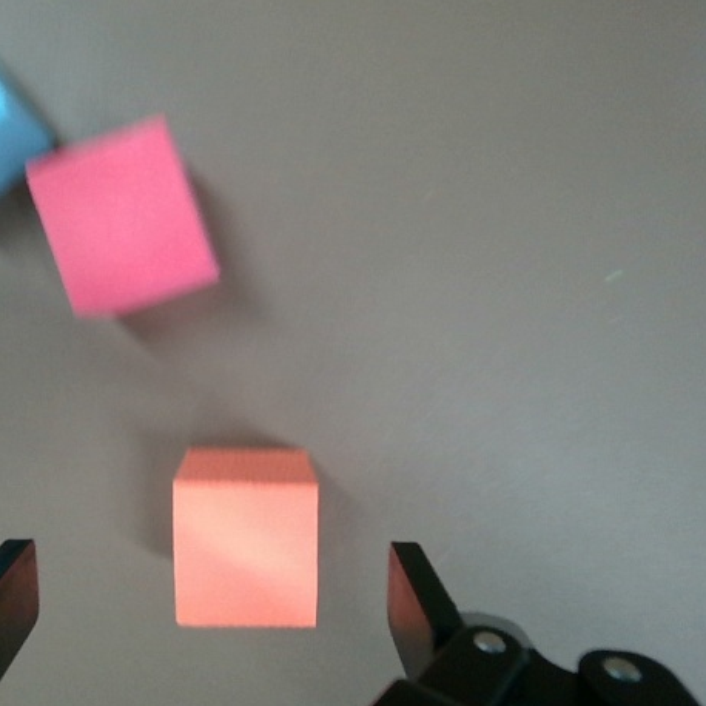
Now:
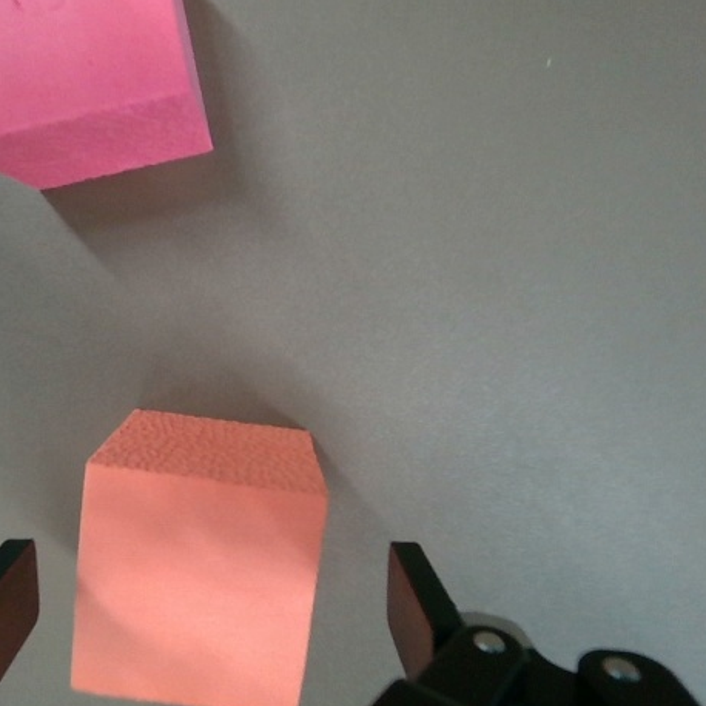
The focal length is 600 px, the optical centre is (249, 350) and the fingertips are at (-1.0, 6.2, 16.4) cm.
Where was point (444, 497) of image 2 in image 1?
[418, 494]
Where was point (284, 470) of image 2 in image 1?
[290, 475]
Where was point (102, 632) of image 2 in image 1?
[193, 586]
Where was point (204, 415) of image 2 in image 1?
[233, 445]
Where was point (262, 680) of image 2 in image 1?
[292, 607]
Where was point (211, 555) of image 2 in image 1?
[253, 530]
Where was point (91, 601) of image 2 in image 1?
[185, 568]
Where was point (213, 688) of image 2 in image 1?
[263, 614]
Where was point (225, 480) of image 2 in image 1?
[256, 484]
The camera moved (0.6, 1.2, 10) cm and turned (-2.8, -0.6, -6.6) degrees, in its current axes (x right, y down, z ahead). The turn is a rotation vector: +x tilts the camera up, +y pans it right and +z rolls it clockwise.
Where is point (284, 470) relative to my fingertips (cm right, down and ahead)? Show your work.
Same point in image 1: (290, 475)
Lens distortion: small, but the point shifts too little to triangulate reliably
Estimated depth ≈ 15.8 cm
Right of the camera = (x − centre x) × depth / focal length = (284 − 249) × 15.8 / 600 = 0.9 cm
Down from the camera = (y − centre y) × depth / focal length = (470 − 350) × 15.8 / 600 = 3.2 cm
From the fingertips = (right, down, depth) − fingertips = (0.9, 3.2, 15.8) − (-1.0, 6.2, 16.4) = (1.9, -3.0, -0.6) cm
Would closing now pinch that exact spot? no
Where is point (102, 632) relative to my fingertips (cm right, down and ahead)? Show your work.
Same point in image 1: (193, 586)
Lens distortion: small
Without the rotation = (193, 586) rotated by (2.8, 0.6, 6.6) degrees = (176, 545)
Shift in y = 545 − 632 = -87 px
Pixels from centre = 545 − 350 = 195 px
Depth = (focal length × move down − pixels from centre × move ahead) / shift = (600 × 1.2 − 195 × 10) / (-87) = (720 − 1950) / (-87) = -1230 / (-87) = 14.1 cm
Right of the camera = (x − centre x) × depth / focal length = (102 − 249) × 14.1 / 600 = -3.5 cm
Down from the camera = (y − centre y) × depth / focal length = (632 − 350) × 14.1 / 600 = 6.6 cm
From the fingertips = (right, down, depth) − fingertips = (-3.5, 6.6, 14.1) − (-1.0, 6.2, 16.4) = (-2.5, 0.4, -2.3) cm
Would closing now pinch that exact spot? maybe
